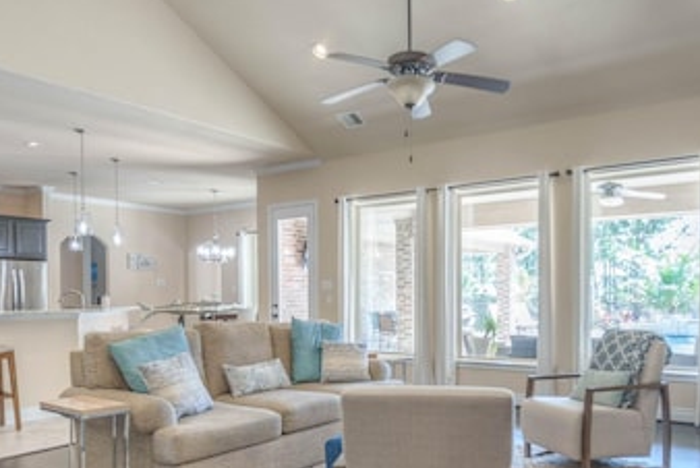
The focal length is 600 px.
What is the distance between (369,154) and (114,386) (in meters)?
4.56

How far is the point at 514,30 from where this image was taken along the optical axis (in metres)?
5.31

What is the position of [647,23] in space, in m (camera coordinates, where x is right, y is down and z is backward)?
(2.45, -1.70, -4.86)

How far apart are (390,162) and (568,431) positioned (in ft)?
14.4

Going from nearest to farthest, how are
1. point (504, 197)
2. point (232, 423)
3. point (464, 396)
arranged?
1. point (464, 396)
2. point (232, 423)
3. point (504, 197)

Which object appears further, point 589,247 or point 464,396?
point 589,247

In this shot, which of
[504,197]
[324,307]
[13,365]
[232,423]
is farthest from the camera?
[324,307]

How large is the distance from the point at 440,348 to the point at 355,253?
175 cm

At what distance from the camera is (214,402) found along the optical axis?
4.27 m

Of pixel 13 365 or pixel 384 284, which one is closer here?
pixel 13 365

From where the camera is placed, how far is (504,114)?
636 centimetres

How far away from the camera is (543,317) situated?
6.04 metres

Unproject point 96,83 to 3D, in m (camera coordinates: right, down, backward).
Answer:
(-2.07, -1.21, -5.39)

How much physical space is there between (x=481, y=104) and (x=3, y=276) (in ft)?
25.8

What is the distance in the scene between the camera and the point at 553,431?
12.9 ft

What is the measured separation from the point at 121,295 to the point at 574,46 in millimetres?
9279

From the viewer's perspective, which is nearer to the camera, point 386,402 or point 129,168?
point 386,402

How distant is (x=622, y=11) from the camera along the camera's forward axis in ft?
15.8

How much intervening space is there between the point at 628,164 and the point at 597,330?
1.70 metres

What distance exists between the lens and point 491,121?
256 inches

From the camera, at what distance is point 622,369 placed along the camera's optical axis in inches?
159

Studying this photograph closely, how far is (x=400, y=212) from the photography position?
7775 millimetres

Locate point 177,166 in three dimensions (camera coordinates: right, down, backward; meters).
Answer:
(-2.29, -0.86, -8.54)
